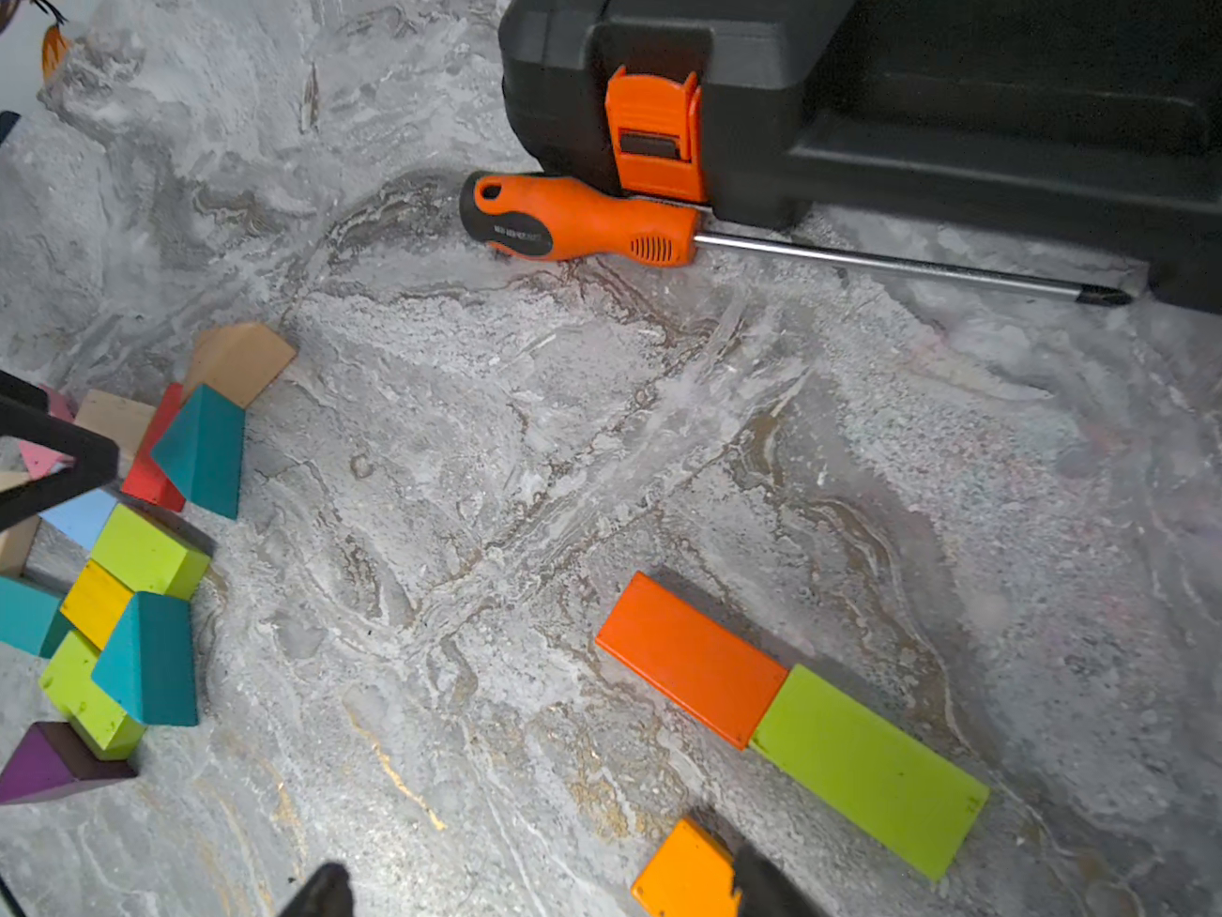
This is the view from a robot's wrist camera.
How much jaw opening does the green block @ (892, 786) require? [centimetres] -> 2.9
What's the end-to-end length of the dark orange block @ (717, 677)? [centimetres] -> 5.9
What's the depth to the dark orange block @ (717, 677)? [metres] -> 0.210
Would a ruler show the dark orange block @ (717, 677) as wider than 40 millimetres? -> no
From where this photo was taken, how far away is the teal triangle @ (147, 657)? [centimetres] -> 28.0
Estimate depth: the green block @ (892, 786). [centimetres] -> 18.6
